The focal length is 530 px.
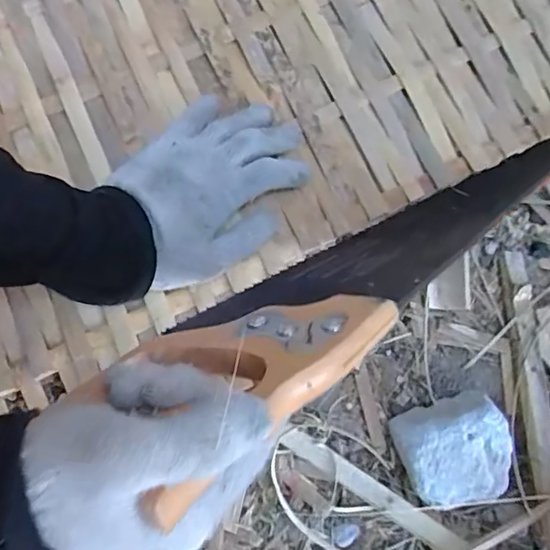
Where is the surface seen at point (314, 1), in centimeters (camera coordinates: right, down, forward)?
(3.5, -24.1, 47.0)

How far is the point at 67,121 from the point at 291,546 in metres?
0.40

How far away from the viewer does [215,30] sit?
17.96 inches

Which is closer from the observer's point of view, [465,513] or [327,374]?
[327,374]

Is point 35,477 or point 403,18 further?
point 403,18

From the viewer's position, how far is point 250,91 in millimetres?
447

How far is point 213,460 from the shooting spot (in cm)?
21.7

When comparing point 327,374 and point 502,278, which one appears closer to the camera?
point 327,374

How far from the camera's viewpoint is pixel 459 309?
1.664ft

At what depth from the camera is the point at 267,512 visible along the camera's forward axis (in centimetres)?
45.0

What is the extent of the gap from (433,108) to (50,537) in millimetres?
414

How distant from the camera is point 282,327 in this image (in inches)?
11.97

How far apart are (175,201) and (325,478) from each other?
0.27 metres

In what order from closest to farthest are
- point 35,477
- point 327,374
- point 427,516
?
point 35,477 → point 327,374 → point 427,516

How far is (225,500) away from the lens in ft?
0.81

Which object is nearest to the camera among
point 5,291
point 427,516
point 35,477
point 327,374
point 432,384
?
point 35,477

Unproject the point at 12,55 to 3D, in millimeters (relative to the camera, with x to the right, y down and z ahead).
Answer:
(-220, -183, 445)

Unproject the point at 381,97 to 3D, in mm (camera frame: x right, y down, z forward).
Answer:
(90, -151, 451)

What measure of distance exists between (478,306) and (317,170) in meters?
0.21

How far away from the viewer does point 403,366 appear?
0.50 m

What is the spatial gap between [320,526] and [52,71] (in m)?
0.44

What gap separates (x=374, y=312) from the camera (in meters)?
0.30

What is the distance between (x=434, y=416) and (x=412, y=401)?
4.1 cm
